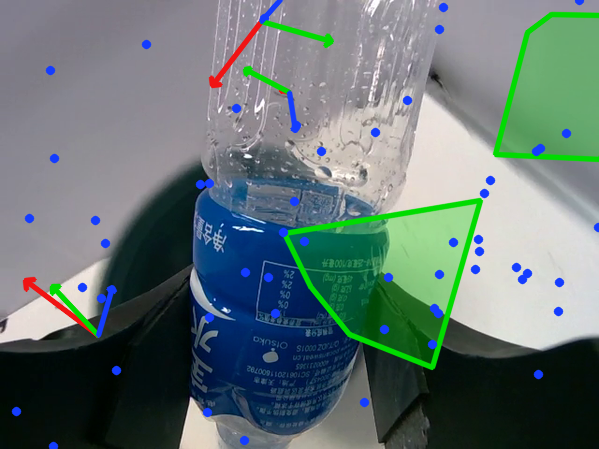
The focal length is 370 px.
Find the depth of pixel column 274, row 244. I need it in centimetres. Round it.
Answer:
9 cm
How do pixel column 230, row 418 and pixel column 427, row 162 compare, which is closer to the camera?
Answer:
pixel column 230, row 418
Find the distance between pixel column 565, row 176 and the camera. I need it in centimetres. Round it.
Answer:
49 cm
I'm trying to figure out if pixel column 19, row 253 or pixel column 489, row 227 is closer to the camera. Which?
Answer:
pixel column 489, row 227
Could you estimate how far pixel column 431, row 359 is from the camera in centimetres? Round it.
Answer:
7 cm
